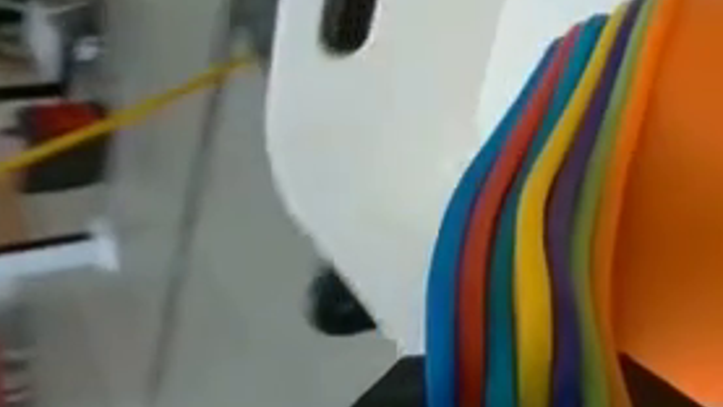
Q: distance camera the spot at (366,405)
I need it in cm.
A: 8.7 centimeters
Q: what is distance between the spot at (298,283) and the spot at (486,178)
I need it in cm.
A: 241.8 centimeters
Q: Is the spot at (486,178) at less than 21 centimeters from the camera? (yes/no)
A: Yes
